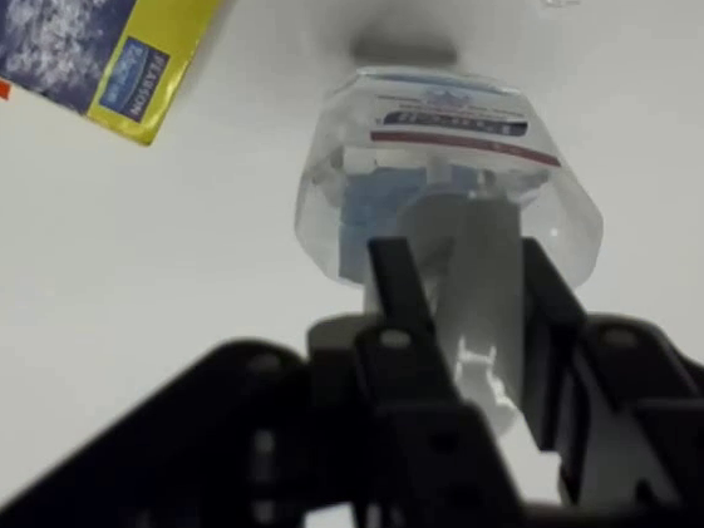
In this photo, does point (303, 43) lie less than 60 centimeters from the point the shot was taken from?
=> yes
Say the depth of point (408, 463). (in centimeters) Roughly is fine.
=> 10 centimeters
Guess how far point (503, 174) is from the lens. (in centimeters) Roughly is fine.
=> 19 centimeters
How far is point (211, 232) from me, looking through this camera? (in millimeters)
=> 357 millimeters
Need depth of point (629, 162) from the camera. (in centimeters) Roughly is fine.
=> 36 centimeters
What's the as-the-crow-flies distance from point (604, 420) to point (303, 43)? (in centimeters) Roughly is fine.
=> 24 centimeters
